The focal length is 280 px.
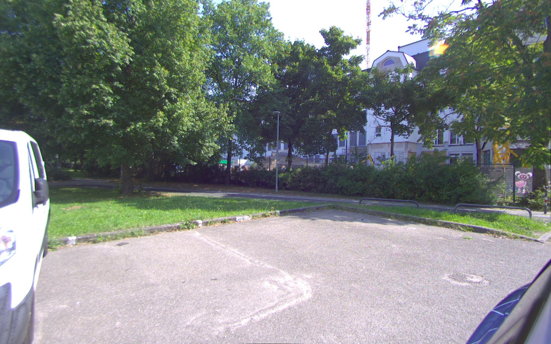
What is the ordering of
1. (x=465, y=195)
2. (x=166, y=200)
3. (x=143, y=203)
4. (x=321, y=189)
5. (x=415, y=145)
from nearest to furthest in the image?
1. (x=143, y=203)
2. (x=166, y=200)
3. (x=465, y=195)
4. (x=321, y=189)
5. (x=415, y=145)

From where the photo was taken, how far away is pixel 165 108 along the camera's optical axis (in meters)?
10.7

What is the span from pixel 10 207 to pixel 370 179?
14817 millimetres

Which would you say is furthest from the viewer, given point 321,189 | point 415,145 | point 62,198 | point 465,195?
point 415,145

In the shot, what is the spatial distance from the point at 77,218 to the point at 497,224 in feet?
33.4

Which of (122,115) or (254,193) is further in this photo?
(254,193)

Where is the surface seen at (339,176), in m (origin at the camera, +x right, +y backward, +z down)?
(3.83, -16.11, 0.40)

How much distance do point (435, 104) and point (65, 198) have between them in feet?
57.3

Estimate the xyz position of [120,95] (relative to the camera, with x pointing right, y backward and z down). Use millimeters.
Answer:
(-5581, -10486, -2596)

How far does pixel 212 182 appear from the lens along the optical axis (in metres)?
22.6

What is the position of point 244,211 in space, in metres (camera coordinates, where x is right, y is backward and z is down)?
(-0.78, -8.15, 1.19)

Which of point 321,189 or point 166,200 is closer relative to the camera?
point 166,200

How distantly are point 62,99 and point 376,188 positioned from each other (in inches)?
547

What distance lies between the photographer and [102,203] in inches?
382

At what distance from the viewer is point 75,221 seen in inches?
249

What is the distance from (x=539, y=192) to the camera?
11992 millimetres

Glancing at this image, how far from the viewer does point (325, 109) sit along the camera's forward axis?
16.8 metres

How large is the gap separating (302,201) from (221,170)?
482 inches

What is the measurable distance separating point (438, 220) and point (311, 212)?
3.49 metres

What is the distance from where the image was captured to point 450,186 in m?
12.9

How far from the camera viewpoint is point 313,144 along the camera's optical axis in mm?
16458

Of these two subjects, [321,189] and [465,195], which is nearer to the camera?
[465,195]

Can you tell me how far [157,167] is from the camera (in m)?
25.2
